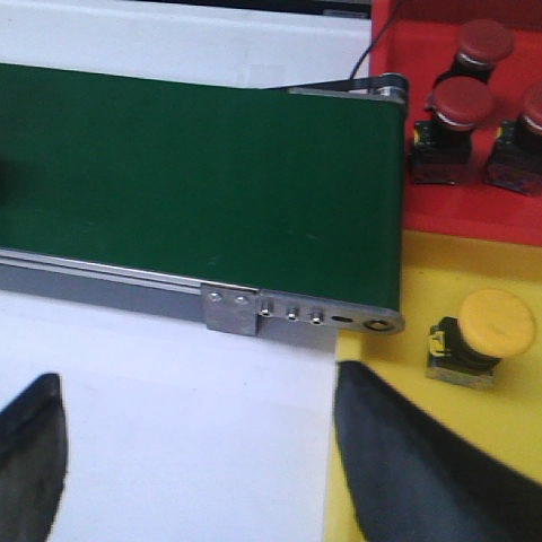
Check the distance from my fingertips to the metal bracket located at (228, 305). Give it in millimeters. 216 mm
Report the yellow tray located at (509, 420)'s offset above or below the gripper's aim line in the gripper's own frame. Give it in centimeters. Down: 13.6 cm
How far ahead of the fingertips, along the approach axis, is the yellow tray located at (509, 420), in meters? 0.182 m
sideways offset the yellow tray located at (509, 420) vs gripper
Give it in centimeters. Right: 18.3 cm
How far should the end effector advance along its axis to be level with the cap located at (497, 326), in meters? 0.158 m
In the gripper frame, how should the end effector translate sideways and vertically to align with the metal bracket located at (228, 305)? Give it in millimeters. Right: 16 mm, down: 72 mm
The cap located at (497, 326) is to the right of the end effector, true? Yes
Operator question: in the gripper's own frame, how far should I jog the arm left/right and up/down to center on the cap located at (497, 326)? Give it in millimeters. Right: 150 mm, down: 62 mm
